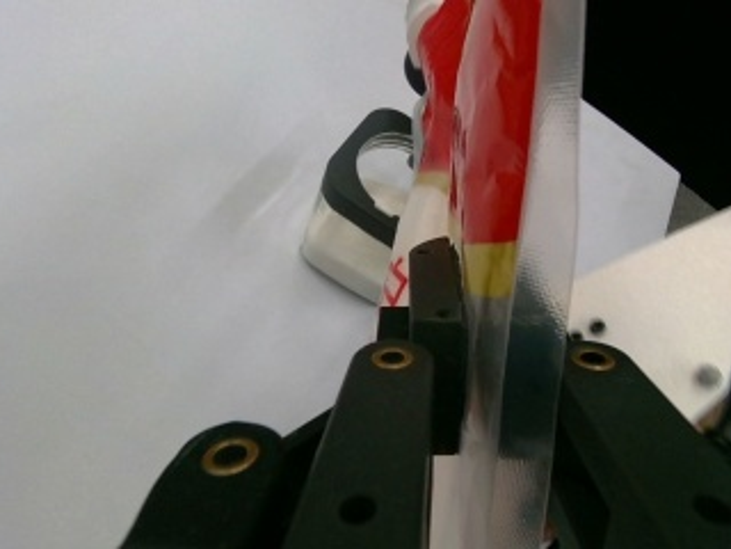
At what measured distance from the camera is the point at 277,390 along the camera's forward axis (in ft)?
0.905

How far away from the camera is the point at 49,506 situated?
22.8 centimetres

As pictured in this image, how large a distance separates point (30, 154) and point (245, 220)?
4.72 inches

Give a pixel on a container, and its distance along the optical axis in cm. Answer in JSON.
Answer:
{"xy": [355, 223], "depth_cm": 25.2}

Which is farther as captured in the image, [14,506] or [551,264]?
[14,506]

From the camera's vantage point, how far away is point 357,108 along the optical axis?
15.01 inches

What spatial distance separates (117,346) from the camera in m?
0.264

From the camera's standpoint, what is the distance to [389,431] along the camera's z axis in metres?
0.062

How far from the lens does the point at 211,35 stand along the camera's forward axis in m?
0.370

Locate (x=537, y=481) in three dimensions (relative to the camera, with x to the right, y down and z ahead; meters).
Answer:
(0.024, 0.029, 0.067)

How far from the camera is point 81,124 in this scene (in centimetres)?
31.1

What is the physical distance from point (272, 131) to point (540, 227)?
12.20 inches

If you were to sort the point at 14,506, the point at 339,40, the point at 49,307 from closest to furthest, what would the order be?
the point at 14,506 → the point at 49,307 → the point at 339,40

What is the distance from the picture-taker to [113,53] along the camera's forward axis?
1.113 feet

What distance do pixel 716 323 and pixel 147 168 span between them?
0.302 metres

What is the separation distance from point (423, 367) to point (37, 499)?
0.232m

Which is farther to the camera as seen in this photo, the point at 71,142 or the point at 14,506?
the point at 71,142

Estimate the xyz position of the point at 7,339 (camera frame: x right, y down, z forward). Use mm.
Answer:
(-169, 31, 252)
